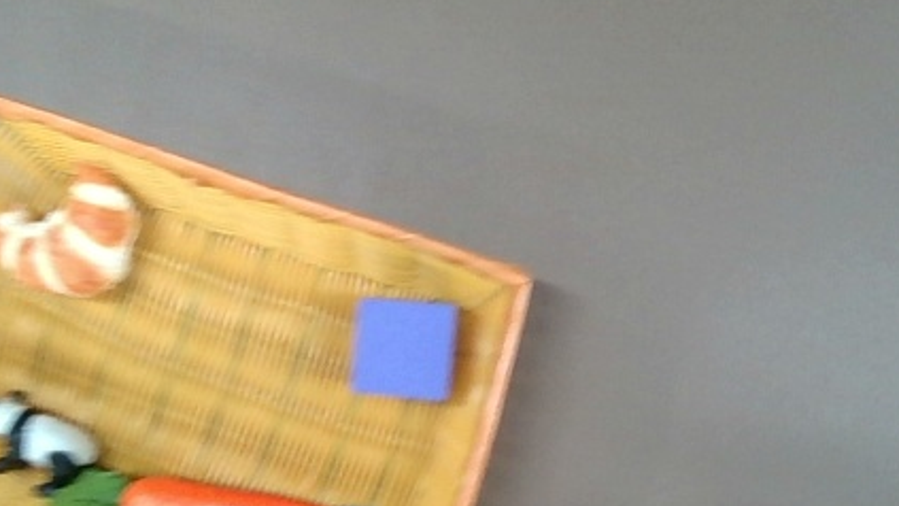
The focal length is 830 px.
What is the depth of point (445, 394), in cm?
51.3
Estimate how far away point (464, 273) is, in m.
0.523
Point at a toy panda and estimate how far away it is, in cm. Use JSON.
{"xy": [47, 443], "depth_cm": 57.1}
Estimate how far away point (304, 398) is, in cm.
58.4
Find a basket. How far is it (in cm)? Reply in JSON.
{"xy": [202, 370], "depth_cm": 59.2}
